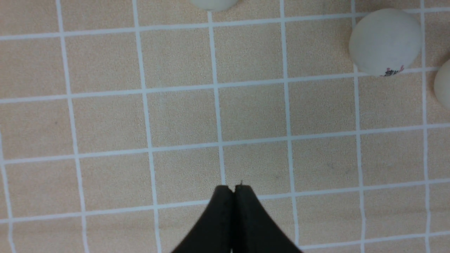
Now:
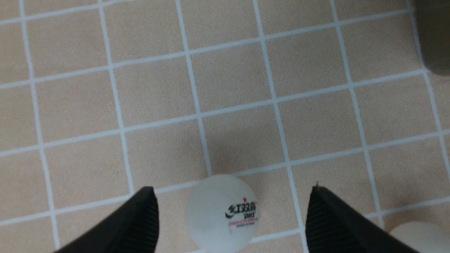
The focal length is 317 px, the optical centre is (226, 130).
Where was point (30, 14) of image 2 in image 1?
out of view
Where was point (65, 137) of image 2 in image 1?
out of view
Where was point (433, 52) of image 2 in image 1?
out of view
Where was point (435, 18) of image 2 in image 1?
out of view
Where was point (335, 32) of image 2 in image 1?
out of view
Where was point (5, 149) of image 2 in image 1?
out of view
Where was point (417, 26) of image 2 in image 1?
out of view
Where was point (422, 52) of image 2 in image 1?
out of view
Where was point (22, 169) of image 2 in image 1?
out of view
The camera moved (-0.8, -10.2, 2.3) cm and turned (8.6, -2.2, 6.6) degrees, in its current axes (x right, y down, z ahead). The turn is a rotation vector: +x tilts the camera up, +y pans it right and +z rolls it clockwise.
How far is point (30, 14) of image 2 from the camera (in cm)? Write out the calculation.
Same point in image 1: out of view, so can't triangulate
Depth ≈ 19.9 cm
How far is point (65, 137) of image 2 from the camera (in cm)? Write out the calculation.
Same point in image 1: out of view, so can't triangulate
Depth ≈ 19.1 cm
